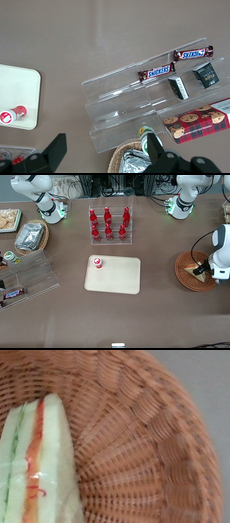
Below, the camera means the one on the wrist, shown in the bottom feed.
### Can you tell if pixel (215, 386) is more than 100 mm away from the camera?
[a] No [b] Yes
b

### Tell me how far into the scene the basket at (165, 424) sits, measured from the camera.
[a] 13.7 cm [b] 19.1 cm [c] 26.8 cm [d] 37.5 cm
c

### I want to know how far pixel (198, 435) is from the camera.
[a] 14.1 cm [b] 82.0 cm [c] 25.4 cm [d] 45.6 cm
c

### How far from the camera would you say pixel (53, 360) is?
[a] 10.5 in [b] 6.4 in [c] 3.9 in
a

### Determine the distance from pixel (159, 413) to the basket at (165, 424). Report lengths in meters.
0.010 m

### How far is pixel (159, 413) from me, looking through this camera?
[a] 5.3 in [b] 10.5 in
b

